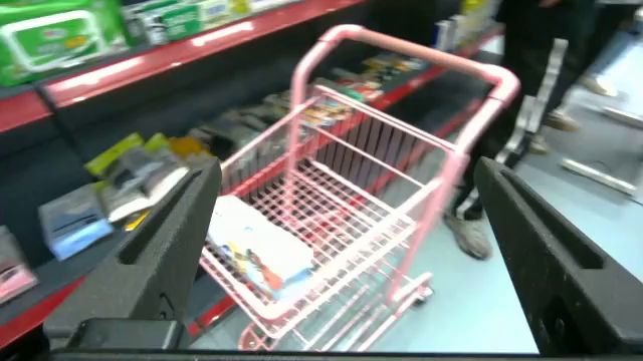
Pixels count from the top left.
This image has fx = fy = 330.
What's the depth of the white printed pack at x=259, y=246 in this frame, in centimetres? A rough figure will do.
56

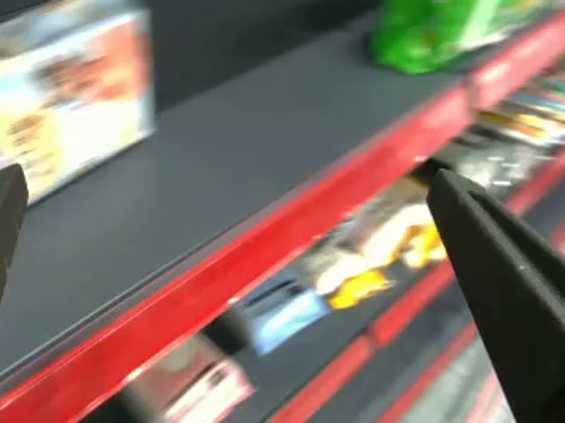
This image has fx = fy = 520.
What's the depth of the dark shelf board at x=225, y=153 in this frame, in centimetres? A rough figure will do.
41

